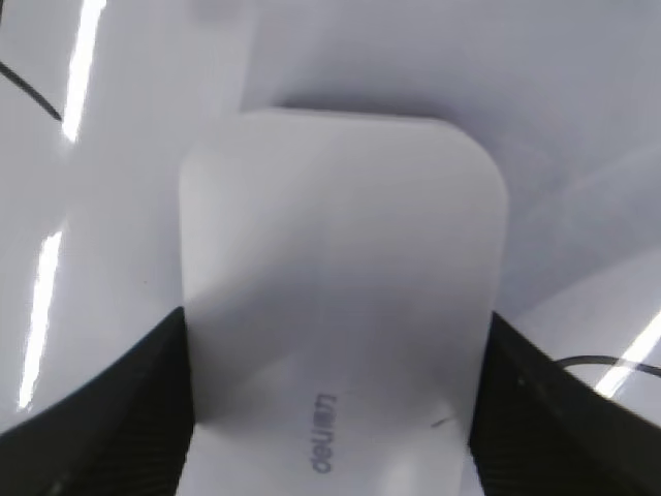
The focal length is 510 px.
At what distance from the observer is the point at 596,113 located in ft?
0.341

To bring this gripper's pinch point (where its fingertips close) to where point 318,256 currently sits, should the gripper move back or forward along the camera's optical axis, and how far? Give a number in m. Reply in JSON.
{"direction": "back", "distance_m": 0.023}

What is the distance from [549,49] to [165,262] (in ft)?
0.350

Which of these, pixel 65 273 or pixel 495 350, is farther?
pixel 65 273

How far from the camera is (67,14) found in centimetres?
11.5

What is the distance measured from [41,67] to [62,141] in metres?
0.018

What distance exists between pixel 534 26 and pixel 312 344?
0.077 meters

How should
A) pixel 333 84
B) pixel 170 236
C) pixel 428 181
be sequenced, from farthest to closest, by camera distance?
pixel 170 236, pixel 333 84, pixel 428 181

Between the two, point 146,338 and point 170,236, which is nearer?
point 146,338

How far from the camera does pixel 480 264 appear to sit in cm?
9.4

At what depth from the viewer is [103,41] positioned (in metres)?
0.116

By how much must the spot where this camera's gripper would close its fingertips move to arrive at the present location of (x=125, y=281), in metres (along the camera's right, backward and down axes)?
(-0.058, -0.024, -0.010)

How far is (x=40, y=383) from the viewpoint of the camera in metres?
0.170

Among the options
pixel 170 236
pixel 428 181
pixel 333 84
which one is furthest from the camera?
pixel 170 236

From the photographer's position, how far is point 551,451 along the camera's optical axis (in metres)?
0.073

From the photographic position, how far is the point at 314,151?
9.2 centimetres

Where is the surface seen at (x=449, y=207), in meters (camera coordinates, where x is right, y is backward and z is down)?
(0.021, -0.091, -0.004)

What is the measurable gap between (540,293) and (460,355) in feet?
0.117

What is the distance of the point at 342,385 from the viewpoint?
10.6cm

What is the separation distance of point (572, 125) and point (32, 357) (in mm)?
170

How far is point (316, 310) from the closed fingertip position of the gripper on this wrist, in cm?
2.2

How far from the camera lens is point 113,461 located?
6.9cm

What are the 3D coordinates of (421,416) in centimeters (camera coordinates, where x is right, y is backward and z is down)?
(1.9, -10.6, 3.9)

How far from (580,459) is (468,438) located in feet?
0.150

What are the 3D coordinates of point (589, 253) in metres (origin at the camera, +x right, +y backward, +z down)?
(0.059, -0.117, 0.006)

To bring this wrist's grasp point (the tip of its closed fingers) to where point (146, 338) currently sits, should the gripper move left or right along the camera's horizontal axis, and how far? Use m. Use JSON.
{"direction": "left", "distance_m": 0.035}

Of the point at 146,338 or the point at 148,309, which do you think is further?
the point at 148,309
